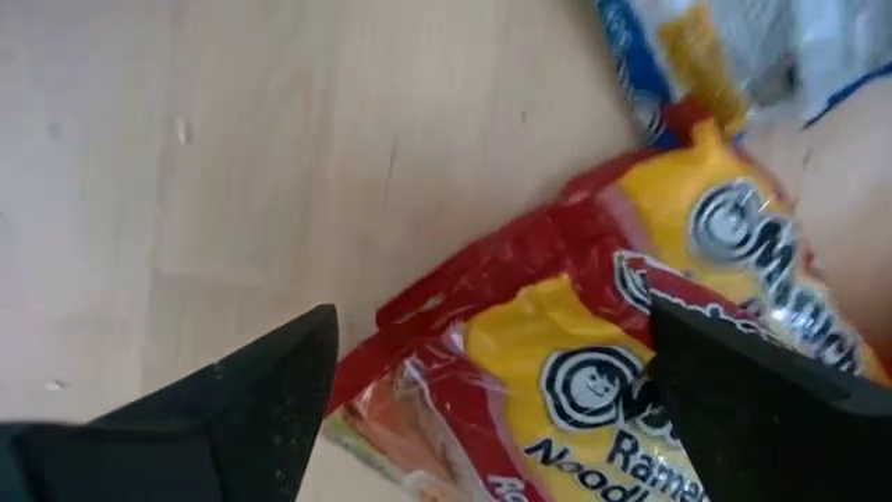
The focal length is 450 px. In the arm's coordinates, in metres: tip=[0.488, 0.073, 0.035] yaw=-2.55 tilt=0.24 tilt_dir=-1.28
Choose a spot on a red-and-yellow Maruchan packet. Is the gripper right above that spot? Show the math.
Red-and-yellow Maruchan packet: at (586, 363)
Going straight down, the gripper lands at: (488, 329)
Error right in the picture ≈ 0.021 m
Error up in the picture ≈ -0.006 m
Picture right, in the arm's axes = (cos(yaw), sin(yaw)) = (cos(-2.55), sin(-2.55)) = (-0.830, -0.558)
Picture up, in the arm's axes = (-sin(yaw), cos(yaw)) = (0.558, -0.830)
Move = error right × picture right + error up × picture up = 0.021 × (-0.830, -0.558) + (-0.006) × (0.558, -0.830) = (-0.021, -0.007) m
Goal = tip + move = (0.488, 0.073) + (-0.021, -0.007) = (0.467, 0.066) m
Distance to move = √((-0.021)² + (-0.007)²) = 0.022 m
Lined up (within 0.02 m)? 0.022 ≥ 0.02, so no
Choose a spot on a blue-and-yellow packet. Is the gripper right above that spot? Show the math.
Blue-and-yellow packet: at (711, 56)
Going straight down, the gripper lands at: (488, 329)
Error right in the picture ≈ 0.063 m
Error up in the picture ≈ 0.069 m
Picture right, in the arm's axes = (cos(yaw), sin(yaw)) = (cos(-2.55), sin(-2.55)) = (-0.830, -0.558)
Picture up, in the arm's axes = (-sin(yaw), cos(yaw)) = (0.558, -0.830)
Move = error right × picture right + error up × picture up = 0.063 × (-0.830, -0.558) + 0.069 × (0.558, -0.830) = (-0.014, -0.092) m
Goal = tip + move = (0.488, 0.073) + (-0.014, -0.092) = (0.474, -0.019) m
Distance to move = √((-0.014)² + (-0.092)²) = 0.093 m
Lined up (within 0.02 m)? 0.093 ≥ 0.02, so no
